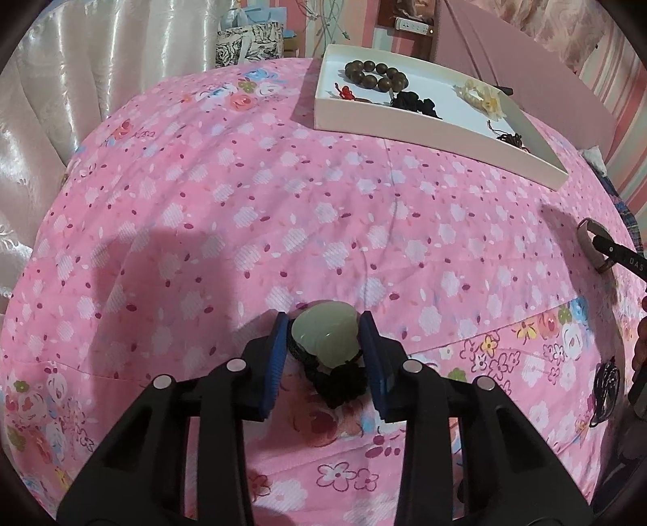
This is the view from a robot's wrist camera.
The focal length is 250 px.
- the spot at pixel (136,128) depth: 20.1 cm
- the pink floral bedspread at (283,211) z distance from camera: 15.8 cm
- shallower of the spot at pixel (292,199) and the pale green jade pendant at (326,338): the pale green jade pendant at (326,338)
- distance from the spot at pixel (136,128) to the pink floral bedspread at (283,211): 23.0 cm
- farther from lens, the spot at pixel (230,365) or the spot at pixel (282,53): the spot at pixel (282,53)
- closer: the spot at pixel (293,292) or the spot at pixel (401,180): the spot at pixel (293,292)
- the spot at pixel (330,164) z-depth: 18.5 cm
